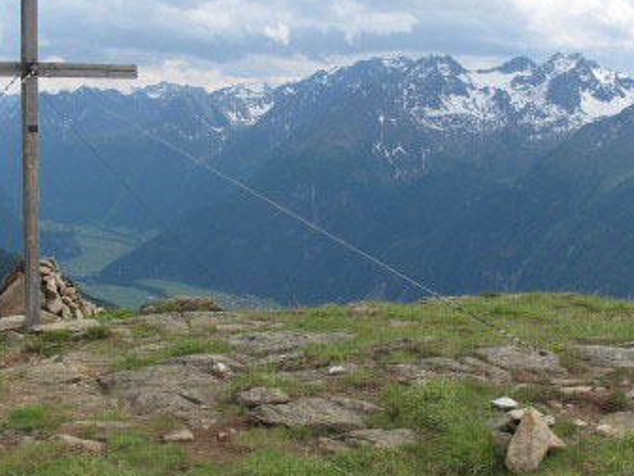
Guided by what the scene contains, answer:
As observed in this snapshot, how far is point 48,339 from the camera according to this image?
2584 cm

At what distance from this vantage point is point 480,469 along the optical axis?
650 inches

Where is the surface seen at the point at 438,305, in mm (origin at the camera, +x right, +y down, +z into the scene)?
(4547, 2522, 32194)

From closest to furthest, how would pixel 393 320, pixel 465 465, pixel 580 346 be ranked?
1. pixel 465 465
2. pixel 580 346
3. pixel 393 320

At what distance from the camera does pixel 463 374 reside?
21496 millimetres

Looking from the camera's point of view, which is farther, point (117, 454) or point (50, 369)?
point (50, 369)

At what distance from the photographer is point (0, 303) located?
29.8 metres

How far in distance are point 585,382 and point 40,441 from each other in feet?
42.1

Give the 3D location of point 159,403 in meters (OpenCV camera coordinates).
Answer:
(-3.92, 4.09, 20.51)

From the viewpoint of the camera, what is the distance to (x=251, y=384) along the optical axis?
21.1m

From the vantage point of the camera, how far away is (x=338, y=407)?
63.9 ft

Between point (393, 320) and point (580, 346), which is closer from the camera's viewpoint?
point (580, 346)

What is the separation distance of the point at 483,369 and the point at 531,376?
117 cm

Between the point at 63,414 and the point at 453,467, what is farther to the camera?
the point at 63,414

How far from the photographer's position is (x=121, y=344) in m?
25.5

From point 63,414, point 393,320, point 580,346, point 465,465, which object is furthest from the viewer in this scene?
point 393,320

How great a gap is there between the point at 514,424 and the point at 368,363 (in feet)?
18.1

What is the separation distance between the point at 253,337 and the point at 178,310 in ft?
22.2

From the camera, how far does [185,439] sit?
725 inches

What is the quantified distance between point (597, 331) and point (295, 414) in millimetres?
11283

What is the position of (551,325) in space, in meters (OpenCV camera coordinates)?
(7.46, 2.79, 27.62)

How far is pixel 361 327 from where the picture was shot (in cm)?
2700

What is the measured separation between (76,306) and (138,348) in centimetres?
742
